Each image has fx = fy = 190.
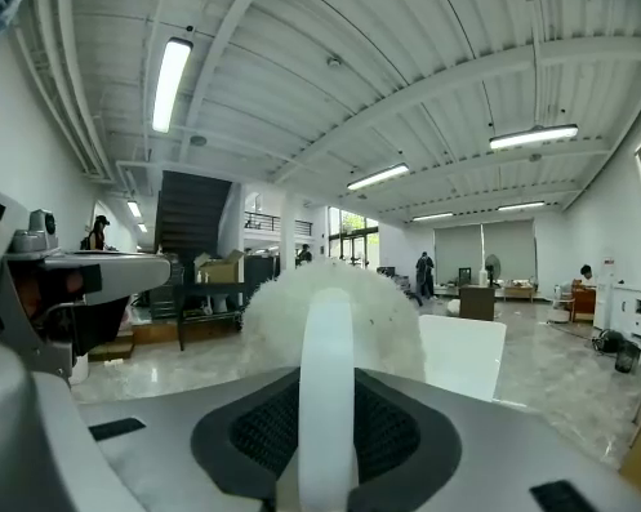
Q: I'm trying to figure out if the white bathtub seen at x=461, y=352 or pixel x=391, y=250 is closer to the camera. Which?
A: white bathtub seen at x=461, y=352
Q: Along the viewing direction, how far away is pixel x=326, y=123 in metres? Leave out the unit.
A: 2.41
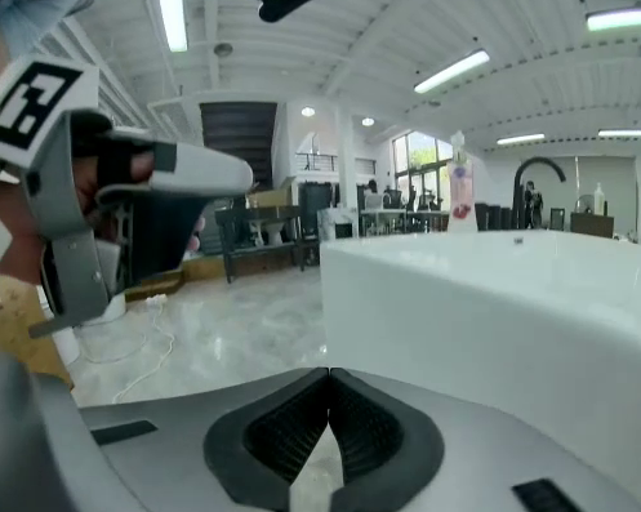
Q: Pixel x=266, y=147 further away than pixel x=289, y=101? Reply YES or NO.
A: YES
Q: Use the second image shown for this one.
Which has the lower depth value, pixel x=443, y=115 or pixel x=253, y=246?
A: pixel x=253, y=246
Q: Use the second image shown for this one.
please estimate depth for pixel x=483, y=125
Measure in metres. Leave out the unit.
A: 3.31
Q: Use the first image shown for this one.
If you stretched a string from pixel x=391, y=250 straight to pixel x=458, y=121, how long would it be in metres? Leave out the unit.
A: 4.57
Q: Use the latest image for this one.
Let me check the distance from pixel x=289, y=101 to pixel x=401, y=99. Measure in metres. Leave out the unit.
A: 2.10
